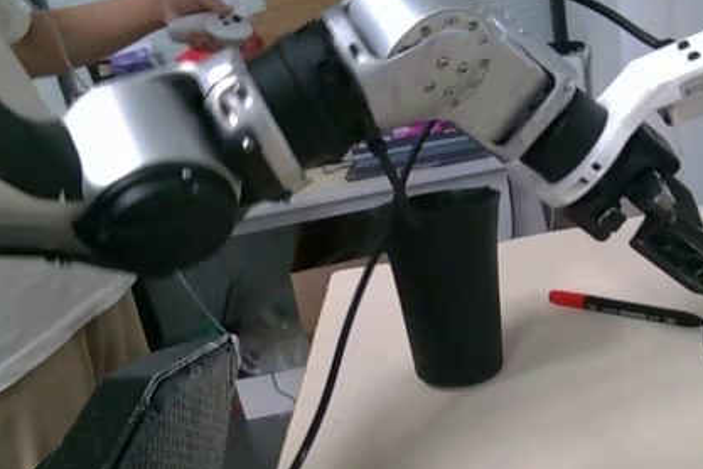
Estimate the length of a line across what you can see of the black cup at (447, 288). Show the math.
Real size ~ 6.7 cm
Edges: (397, 289), (498, 287)
Size in the image = sqrt((498 - 397)**2 + (289 - 287)**2) = 101 px
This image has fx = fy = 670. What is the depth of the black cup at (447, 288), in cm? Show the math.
Distance from the camera = focal length * real size / size in the image = 670 * 6.7 / 101 = 44.4 cm
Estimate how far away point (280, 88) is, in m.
0.304
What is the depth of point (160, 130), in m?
0.280
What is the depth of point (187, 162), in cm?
27.9
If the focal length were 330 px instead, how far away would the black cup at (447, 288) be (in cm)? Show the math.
Distance from the camera = focal length * real size / size in the image = 330 * 6.7 / 101 = 21.9 cm
